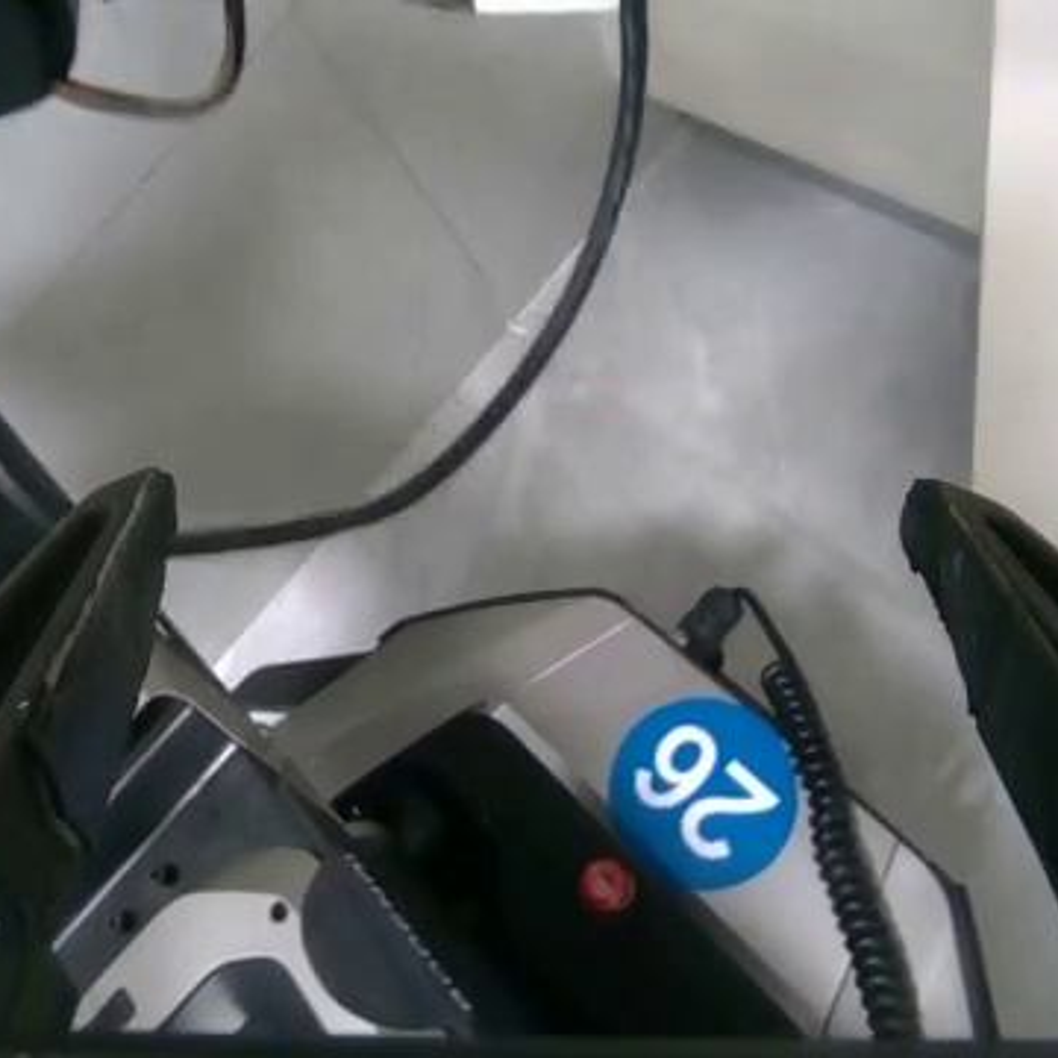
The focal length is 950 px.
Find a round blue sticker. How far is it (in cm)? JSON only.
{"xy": [703, 792], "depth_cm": 49.6}
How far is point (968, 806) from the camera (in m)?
0.653
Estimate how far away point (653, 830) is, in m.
0.500
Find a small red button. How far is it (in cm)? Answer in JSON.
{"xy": [606, 883], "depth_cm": 49.9}
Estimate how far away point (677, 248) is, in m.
0.892
